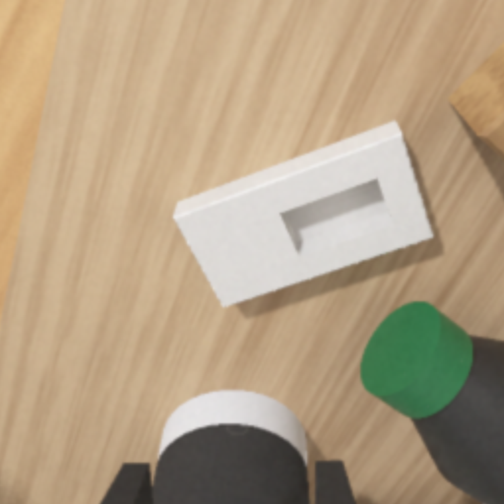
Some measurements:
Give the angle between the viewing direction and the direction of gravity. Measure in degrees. 31
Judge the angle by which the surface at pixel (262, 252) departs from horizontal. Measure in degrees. 0
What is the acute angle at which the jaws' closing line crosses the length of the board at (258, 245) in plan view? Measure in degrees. 21
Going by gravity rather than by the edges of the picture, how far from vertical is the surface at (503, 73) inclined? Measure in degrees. 0
